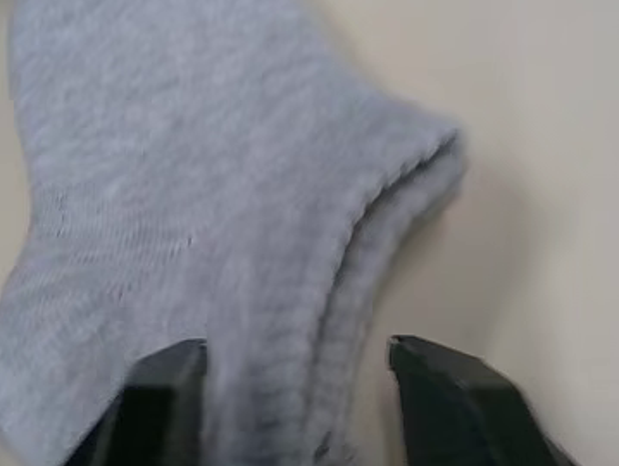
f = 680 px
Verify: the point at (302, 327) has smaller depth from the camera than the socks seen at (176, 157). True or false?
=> True
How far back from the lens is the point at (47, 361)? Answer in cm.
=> 12.6 centimeters
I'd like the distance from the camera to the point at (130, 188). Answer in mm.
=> 146 millimeters
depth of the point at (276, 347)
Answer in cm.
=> 9.7 centimeters
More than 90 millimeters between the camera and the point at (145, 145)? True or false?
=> True
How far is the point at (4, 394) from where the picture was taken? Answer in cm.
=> 12.6 centimeters
